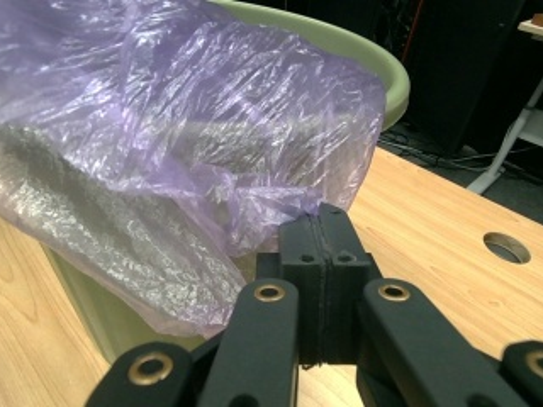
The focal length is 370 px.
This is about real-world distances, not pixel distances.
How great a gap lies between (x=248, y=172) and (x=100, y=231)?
43 mm

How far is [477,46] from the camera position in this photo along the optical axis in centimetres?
149.6

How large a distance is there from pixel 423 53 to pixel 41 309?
6.534 ft

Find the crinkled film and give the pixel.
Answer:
(129, 144)

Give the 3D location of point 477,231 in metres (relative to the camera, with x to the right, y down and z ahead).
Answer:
(0.237, 0.032, 0.418)

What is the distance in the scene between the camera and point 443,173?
1.81 m

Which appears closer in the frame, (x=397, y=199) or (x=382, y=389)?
(x=382, y=389)

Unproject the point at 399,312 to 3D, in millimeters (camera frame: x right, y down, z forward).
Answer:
(22, 19, 62)

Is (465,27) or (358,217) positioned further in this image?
(465,27)

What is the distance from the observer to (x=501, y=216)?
0.45 m

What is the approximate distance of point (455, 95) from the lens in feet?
5.37

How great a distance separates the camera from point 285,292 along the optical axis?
2.71 inches

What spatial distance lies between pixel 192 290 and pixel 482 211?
1.500ft

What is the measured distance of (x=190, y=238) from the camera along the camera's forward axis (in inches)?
3.80

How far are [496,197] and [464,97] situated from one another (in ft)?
1.63

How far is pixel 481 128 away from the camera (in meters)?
1.82

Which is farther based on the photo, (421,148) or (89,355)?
(421,148)

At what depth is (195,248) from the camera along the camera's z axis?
0.317ft
